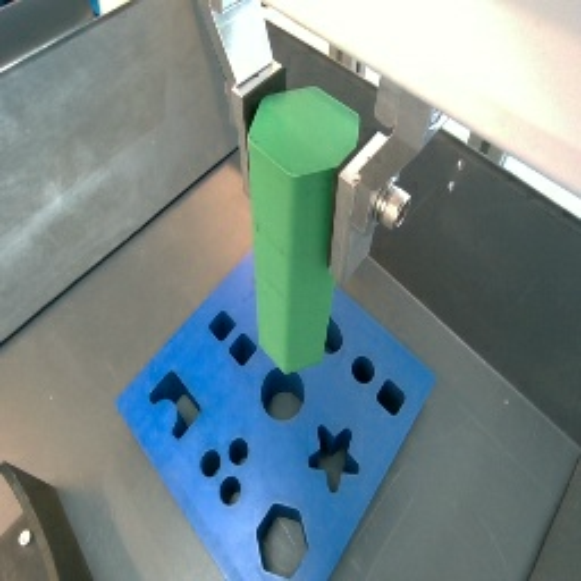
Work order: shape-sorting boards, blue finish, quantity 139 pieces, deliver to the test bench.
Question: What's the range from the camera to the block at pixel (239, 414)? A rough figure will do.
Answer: approx. 13 inches

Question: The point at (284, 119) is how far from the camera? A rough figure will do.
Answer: approx. 5 inches

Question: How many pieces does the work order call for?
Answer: 139 pieces

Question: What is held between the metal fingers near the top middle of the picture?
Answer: It is a long green block with a six-sided end.

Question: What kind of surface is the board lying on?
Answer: A plain grey, flat surface

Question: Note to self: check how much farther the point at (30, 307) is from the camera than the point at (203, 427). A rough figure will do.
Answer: approx. 5 inches

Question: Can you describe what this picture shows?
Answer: A metal gripper holds a green hexagonal block above a blue board with holes of various shapes cut into it.

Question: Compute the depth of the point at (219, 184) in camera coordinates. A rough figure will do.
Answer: approx. 22 inches

